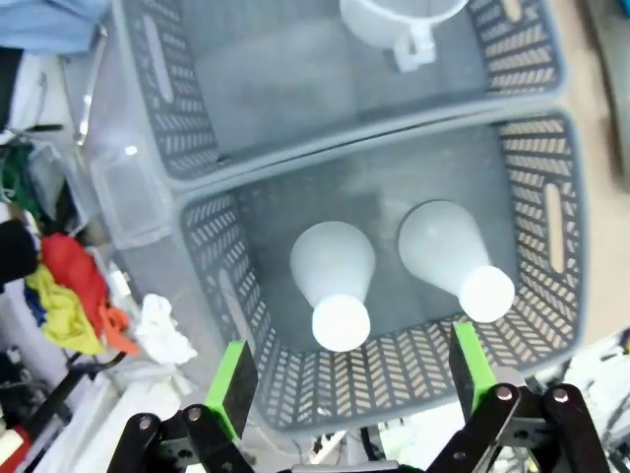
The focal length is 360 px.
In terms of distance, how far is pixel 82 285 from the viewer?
112.3 centimetres

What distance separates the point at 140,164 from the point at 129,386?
106.8 centimetres

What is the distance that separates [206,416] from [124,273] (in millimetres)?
1431

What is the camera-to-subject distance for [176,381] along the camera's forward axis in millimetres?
1473

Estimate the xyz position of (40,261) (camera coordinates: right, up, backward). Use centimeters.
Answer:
(-108.3, -7.6, -110.1)

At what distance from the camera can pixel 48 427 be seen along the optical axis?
1.48 m

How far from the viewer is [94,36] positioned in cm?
103.0

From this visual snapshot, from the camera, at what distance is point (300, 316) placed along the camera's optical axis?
15.08 inches

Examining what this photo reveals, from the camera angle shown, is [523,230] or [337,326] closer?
[337,326]

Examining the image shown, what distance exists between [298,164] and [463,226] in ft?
0.56

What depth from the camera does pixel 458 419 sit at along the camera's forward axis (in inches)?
22.77

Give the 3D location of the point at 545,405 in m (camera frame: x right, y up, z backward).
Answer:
(0.062, -0.044, -0.076)

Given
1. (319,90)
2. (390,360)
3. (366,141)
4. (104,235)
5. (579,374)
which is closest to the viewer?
(366,141)

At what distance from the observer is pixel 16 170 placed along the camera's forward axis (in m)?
1.04

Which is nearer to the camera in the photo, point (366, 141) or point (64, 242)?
point (366, 141)

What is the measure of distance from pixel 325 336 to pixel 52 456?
1527 mm

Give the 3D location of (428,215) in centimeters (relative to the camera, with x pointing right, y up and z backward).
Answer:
(10.7, 2.6, -33.5)

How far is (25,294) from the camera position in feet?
3.77

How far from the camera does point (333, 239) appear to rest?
32.4cm

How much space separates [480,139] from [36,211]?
1.49m

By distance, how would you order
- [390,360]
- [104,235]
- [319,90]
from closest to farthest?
[319,90], [390,360], [104,235]

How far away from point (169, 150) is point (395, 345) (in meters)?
0.29

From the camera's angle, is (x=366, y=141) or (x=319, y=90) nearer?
(x=366, y=141)
